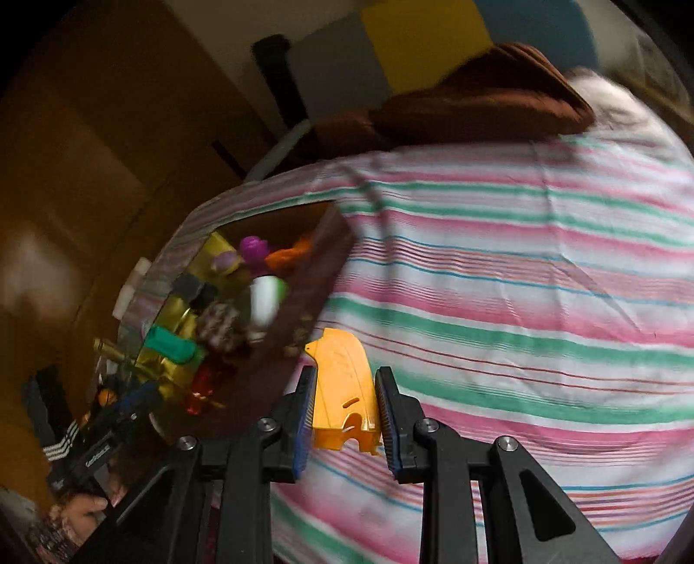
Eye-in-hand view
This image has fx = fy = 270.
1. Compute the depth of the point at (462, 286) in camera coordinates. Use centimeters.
It's roughly 21 cm from the lens.
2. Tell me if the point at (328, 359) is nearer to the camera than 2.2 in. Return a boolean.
False
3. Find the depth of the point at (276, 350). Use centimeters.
Approximately 21 cm.
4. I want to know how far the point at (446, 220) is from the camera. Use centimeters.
Estimated at 25 cm.
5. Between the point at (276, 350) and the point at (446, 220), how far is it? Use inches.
~8 in
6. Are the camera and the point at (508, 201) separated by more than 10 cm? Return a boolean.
True
